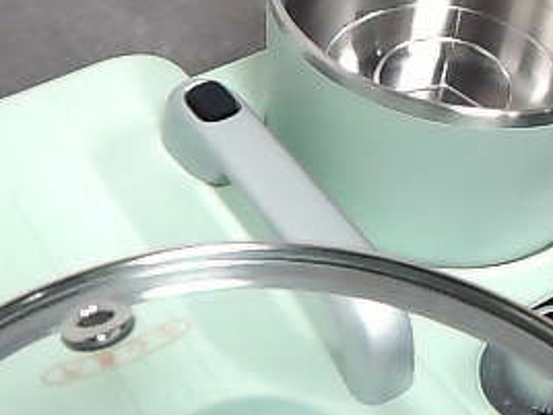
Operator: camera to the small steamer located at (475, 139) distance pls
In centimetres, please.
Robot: It's 32.9 centimetres away.
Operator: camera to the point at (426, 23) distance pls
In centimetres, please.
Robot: It's 43.3 centimetres away.
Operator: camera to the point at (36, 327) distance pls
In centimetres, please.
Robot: It's 17.0 centimetres away.
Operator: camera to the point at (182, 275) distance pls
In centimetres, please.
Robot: It's 17.9 centimetres away.
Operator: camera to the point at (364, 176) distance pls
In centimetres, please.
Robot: It's 36.0 centimetres away.
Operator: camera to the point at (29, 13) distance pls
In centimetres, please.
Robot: It's 57.4 centimetres away.
